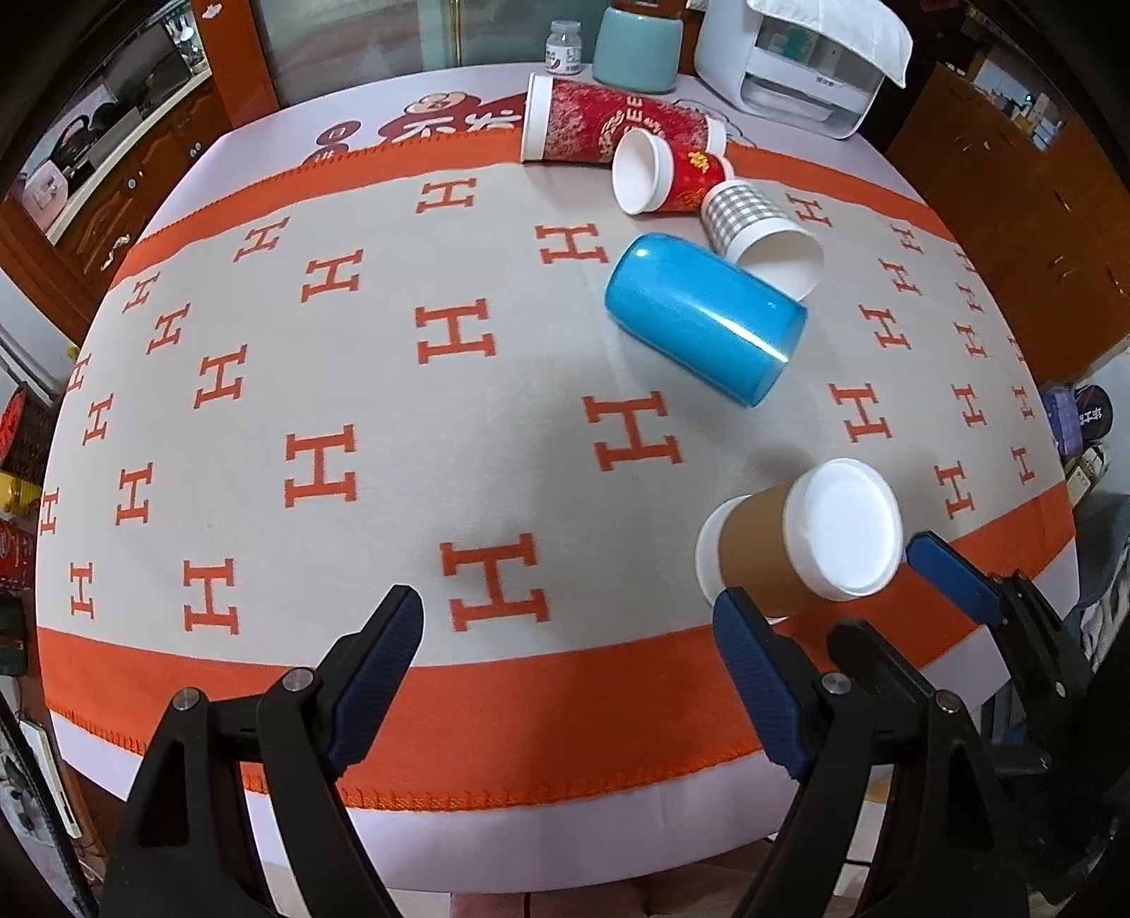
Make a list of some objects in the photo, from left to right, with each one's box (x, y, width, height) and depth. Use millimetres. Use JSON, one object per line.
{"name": "orange white tablecloth", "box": [37, 129, 1040, 762], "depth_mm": 234}
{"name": "large red paper cup", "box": [521, 74, 205, 90], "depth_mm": 257}
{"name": "blue cylinder", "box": [605, 233, 202, 174], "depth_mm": 203}
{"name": "large red paper cup", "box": [612, 129, 122, 86], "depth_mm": 261}
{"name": "brown paper cup", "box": [696, 458, 207, 162], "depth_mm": 140}
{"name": "gray checkered paper cup", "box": [701, 179, 123, 122], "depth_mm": 230}

